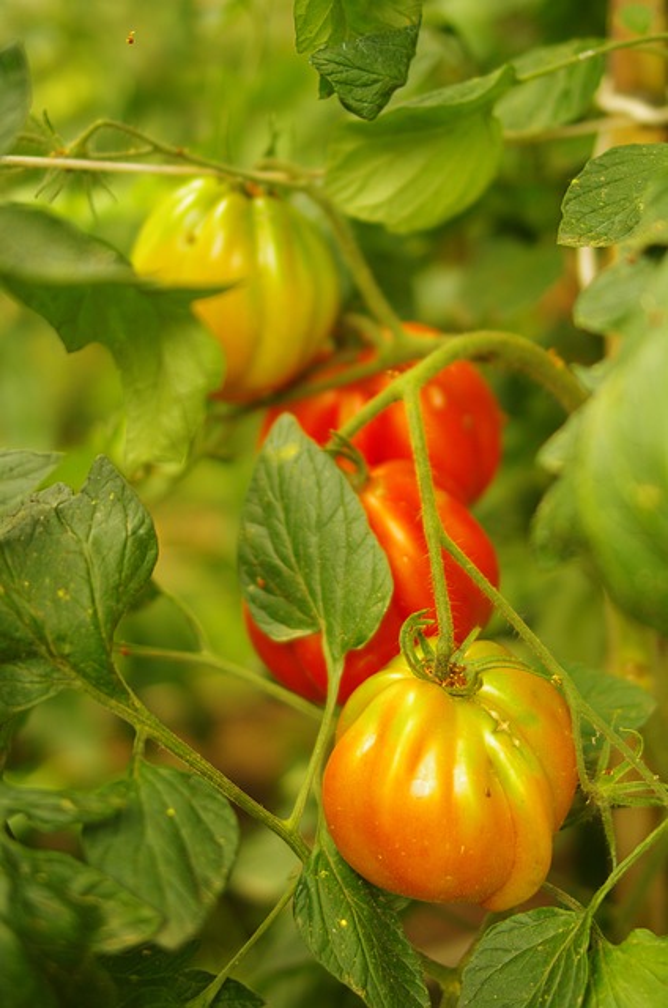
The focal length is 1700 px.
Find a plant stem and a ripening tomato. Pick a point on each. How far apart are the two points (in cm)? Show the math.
Plant stem: pixel (429, 525), depth ≈ 47.8 cm
Ripening tomato: pixel (452, 780), depth ≈ 45.5 cm
Offset in the image plane ≈ 6.8 cm
Depth offset = 47.8 - 45.5 = 2.3 cm
Distance = √(offset in the image plane² + depth offset²) = √(6.8² + 2.3²) = 7.2 cm
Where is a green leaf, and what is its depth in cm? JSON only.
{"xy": [309, 547], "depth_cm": 50.1}
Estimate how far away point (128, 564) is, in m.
0.472
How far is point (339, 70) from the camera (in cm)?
47.0
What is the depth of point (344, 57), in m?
0.471
